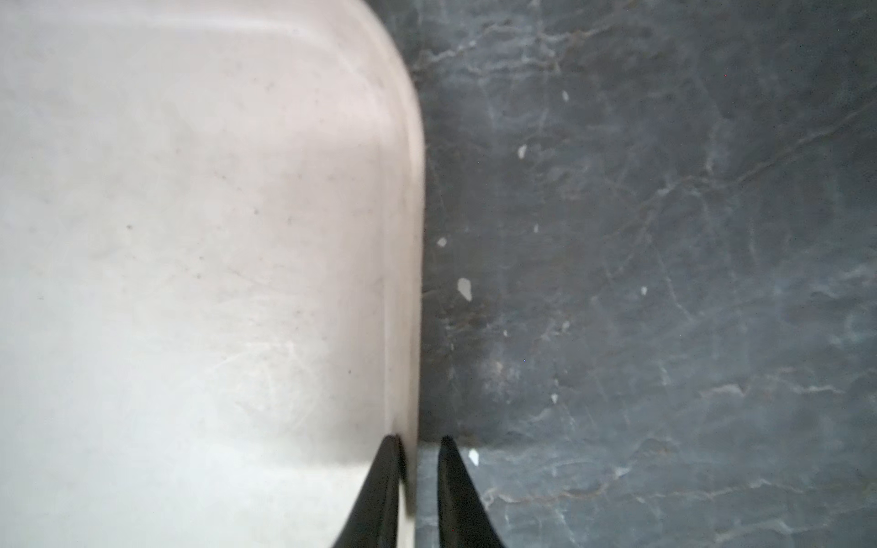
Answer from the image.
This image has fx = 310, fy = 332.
In the wrist camera view, aligning the jaws with the tray at (x=190, y=236) takes a move of 6 cm to the left and 6 cm up.
Seen from the camera, the tray at (x=190, y=236) lies at a depth of 8 cm.
